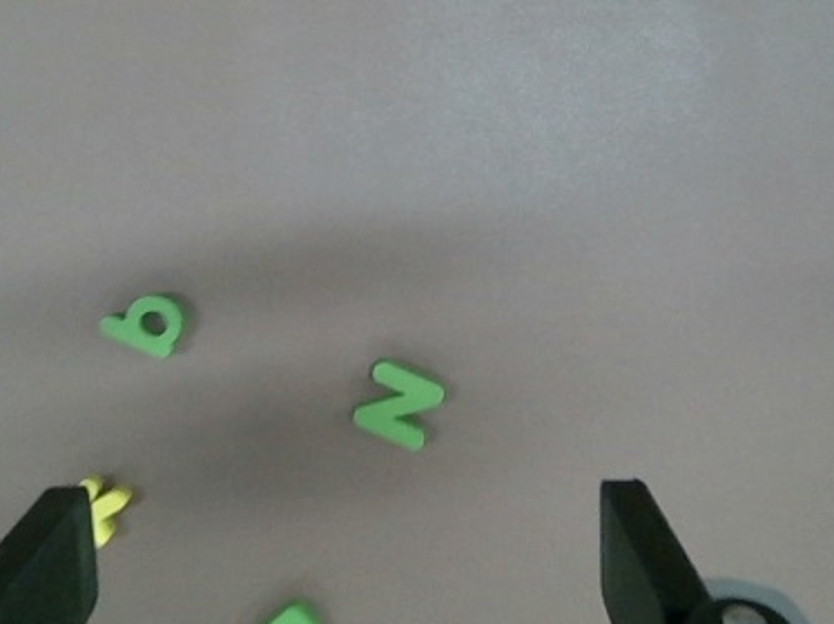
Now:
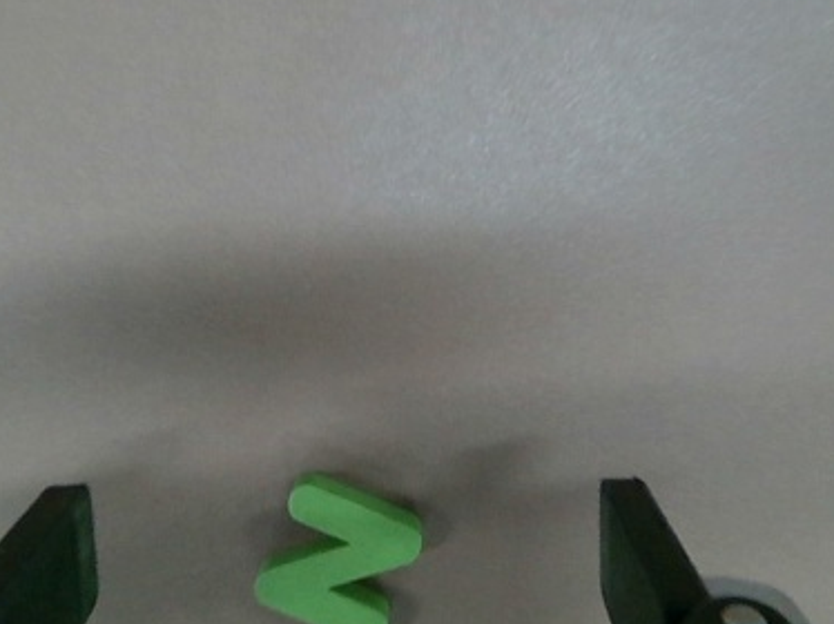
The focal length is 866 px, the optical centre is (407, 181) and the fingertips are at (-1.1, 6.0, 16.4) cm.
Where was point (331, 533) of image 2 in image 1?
[395, 388]
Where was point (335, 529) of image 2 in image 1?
[397, 386]
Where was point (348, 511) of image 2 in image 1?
[405, 377]
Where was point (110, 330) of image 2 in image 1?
[269, 274]
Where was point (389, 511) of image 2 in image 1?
[426, 383]
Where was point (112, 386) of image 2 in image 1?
[274, 307]
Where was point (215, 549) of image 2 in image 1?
[331, 396]
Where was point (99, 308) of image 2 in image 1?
[265, 266]
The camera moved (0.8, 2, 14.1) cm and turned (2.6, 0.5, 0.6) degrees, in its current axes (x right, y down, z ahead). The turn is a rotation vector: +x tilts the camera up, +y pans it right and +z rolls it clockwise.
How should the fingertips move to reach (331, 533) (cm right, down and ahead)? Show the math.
Match in image 1: (395, 388)
Lens distortion: small
With the camera's turn undone = (395, 388) rotated by (-2.6, -0.5, -0.6) degrees = (390, 430)
Parallax in y = 430 - 533 = -103 px
Pixels from centre = 430 - 181 = 249 px
Depth = (focal length * move down - pixels from centre * move ahead) / parallax = (866 * 2 - 249 * 14.1) / (-103) = (1732 - 3510.9) / (-103) = -1778.9 / (-103) = 17.3 cm
Right of the camera = (x - centre x) * depth / focal length = (331 - 407) * 17.3 / 866 = -1.5 cm
Down from the camera = (y - centre y) * depth / focal length = (533 - 181) * 17.3 / 866 = 7.0 cm
From the fingertips = (right, down, depth) - fingertips = (-1.5, 7.0, 17.3) - (-1.1, 6.0, 16.4) = (-0.4, 1.0, 0.9) cm
Between the fingers? maybe
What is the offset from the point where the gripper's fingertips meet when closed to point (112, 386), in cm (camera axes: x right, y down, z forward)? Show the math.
Match in image 1: (274, 307)
Lens distortion: small
With the camera's turn undone = (274, 307) rotated by (-2.6, -0.5, -0.6) degrees = (267, 349)
Parallax in x = 267 - 112 = 155 px
Pixels from centre = 267 - 407 = -140 px
Depth = (focal length * move right - pixels from centre * move ahead) / parallax = (866 * 0.8 - (-140) * 14.1) / 155 = (692.8 - (-1974)) / 155 = 2666.8 / 155 = 17.2 cm
Right of the camera = (x - centre x) * depth / focal length = (112 - 407) * 17.2 / 866 = -5.9 cm
Down from the camera = (y - centre y) * depth / focal length = (386 - 181) * 17.2 / 866 = 4.1 cm
From the fingertips = (right, down, depth) - fingertips = (-5.9, 4.1, 17.2) - (-1.1, 6.0, 16.4) = (-4.8, -1.9, 0.8) cm
Between the fingers? no
